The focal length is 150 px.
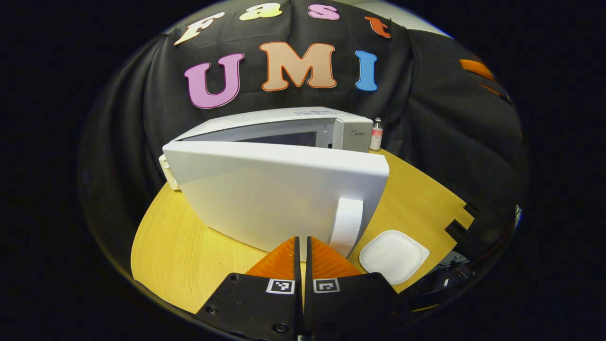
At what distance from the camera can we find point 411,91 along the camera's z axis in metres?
0.635

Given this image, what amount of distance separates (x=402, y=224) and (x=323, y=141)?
0.302m

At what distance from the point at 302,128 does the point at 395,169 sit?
48.0 cm

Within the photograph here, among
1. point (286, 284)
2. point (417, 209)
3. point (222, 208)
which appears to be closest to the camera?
point (286, 284)

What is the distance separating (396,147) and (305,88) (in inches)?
29.21

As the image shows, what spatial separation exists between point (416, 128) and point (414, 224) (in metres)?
0.794

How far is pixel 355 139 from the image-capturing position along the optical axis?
27.2 cm

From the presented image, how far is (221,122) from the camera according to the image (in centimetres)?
27.5

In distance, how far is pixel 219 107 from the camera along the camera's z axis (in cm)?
52.8

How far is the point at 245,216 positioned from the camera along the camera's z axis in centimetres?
18.9

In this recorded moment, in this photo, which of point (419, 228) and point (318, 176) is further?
point (419, 228)

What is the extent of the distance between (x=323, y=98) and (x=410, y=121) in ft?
2.048

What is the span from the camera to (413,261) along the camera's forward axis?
19.4 centimetres

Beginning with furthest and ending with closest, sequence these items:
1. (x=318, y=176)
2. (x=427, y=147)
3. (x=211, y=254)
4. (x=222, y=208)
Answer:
(x=427, y=147) → (x=211, y=254) → (x=222, y=208) → (x=318, y=176)

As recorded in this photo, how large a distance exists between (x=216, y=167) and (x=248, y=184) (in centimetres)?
4.5

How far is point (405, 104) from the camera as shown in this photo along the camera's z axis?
70.8 cm

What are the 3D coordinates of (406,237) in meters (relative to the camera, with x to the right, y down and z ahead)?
(0.231, 0.160, 0.251)

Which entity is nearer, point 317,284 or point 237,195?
point 317,284

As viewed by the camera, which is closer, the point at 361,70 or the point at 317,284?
the point at 317,284

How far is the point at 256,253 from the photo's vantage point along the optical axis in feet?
0.829

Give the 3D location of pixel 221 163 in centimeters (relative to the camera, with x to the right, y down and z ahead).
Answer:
(-8.5, -1.2, 14.2)

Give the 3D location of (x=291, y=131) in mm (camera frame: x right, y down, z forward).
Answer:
(-21, -88, 272)

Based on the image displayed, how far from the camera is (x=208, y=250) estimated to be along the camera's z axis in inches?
9.49
